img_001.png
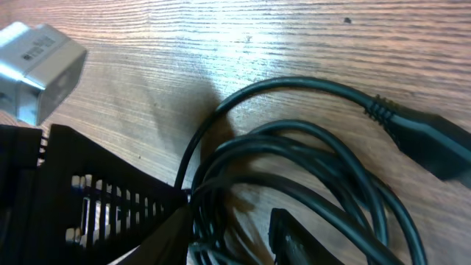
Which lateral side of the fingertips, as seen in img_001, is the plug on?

right

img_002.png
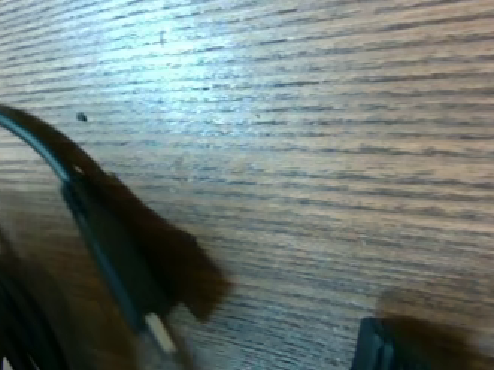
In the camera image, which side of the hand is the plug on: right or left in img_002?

left

